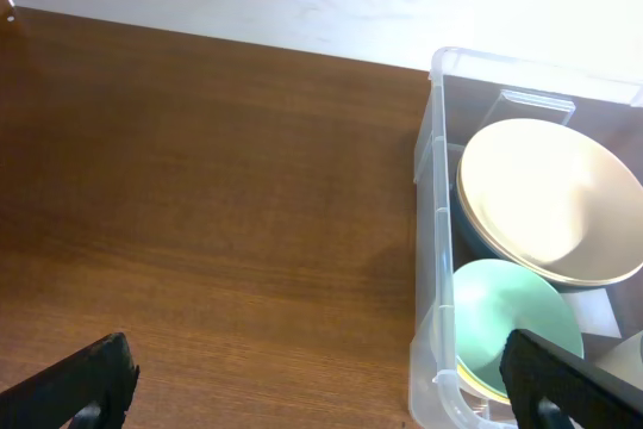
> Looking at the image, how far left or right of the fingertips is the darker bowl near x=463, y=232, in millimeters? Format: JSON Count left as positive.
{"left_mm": -150}
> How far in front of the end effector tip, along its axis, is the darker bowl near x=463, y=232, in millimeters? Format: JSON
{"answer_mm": 290}
